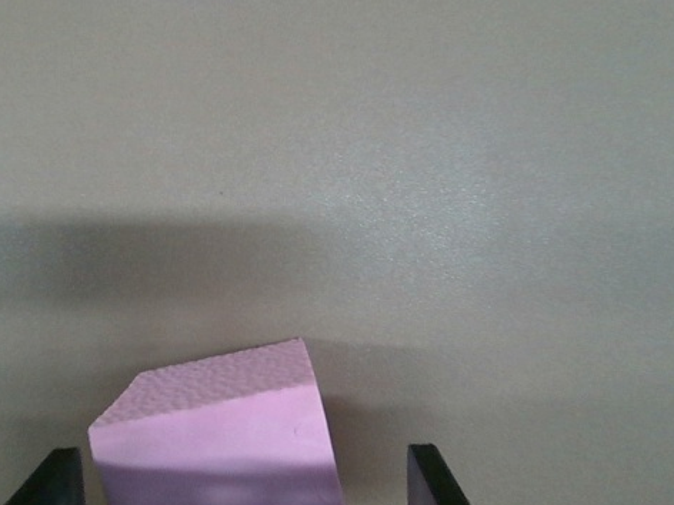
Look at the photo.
Query: Sideways, where's the pale pink block compared to the fingertips? Answer in m. Format: JSON Count right as positive.
Result: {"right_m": -0.006}
